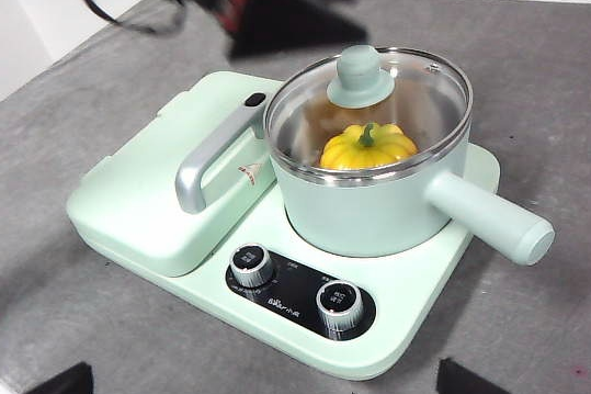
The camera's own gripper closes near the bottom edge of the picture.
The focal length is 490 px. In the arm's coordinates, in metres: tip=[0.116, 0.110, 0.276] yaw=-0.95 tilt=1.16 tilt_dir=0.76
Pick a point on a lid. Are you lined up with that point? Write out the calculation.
Lid: pixel (370, 94)
Going straight down, the gripper lands: below the picture
Gap right in the picture ≈ 0.053 m
Gap up in the picture ≈ 0.272 m
Picture right, in the arm's axes = (cos(yaw), sin(yaw)) = (cos(-0.95), sin(-0.95)) = (0.582, -0.813)
Picture up, in the arm's axes = (-sin(yaw), cos(yaw)) = (0.813, 0.582)
Move = gap right × picture right + gap up × picture up = 0.053 × (0.582, -0.813) + 0.272 × (0.813, 0.582) = (0.252, 0.115) m
Target = tip + move = (0.116, 0.110) + (0.252, 0.115) = (0.368, 0.225) m
Length of the move = √(0.252² + 0.115²) = 0.277 m
Lined up (within 0.02 m)? 0.277 ≥ 0.02, so no
